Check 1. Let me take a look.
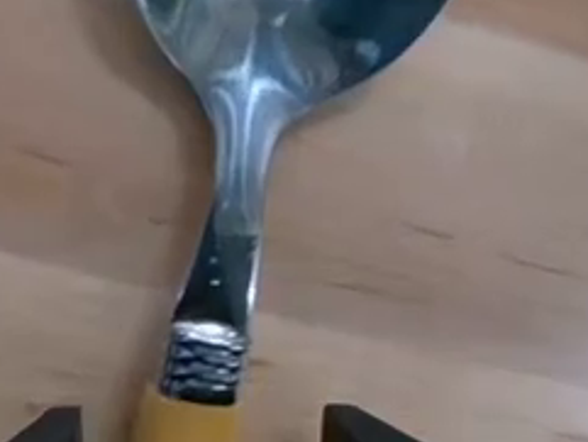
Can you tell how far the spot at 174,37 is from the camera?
3.6 in
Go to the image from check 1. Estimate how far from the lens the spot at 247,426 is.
4.3 in
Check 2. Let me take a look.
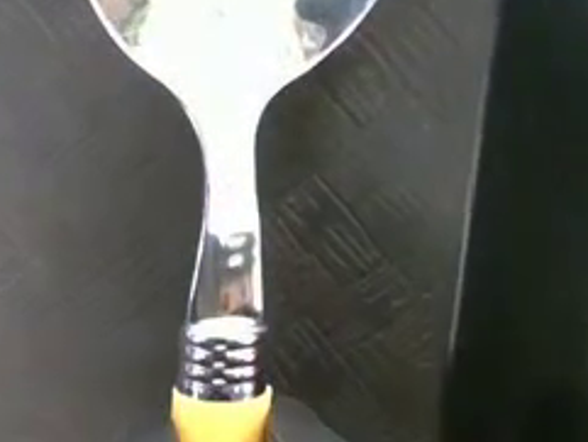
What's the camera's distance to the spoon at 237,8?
3.8 in
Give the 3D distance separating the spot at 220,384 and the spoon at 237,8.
1.8 in
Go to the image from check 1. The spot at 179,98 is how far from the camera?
3.9 in
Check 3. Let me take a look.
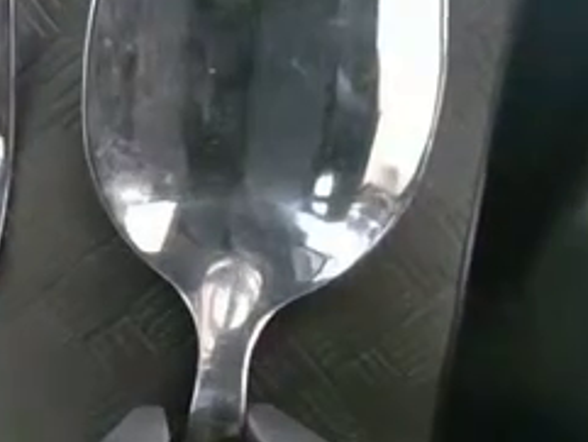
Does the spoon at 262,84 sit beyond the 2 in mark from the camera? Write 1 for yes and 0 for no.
1
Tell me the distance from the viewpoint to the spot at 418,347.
4.3 in
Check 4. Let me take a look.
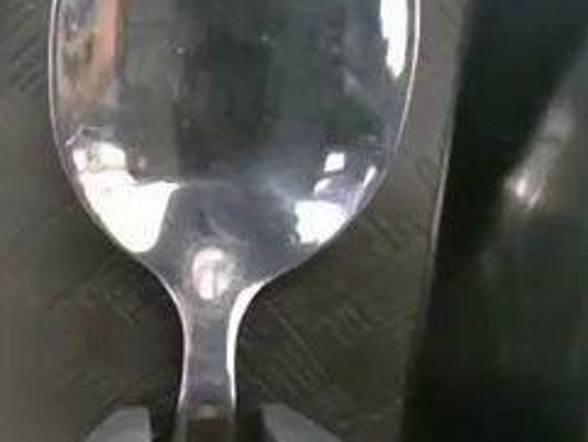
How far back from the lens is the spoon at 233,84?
3.5 in
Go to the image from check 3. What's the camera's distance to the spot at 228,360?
3.9 in
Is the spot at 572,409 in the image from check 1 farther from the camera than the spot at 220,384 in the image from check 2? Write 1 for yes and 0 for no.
1
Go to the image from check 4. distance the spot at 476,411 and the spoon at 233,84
2.0 in
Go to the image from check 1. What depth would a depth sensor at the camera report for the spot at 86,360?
3.9 in
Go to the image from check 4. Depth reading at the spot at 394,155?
4.1 in
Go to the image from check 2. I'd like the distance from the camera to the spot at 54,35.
4.5 in
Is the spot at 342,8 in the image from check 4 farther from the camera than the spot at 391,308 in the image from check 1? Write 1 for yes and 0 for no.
0
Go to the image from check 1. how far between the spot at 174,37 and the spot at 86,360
1.6 in
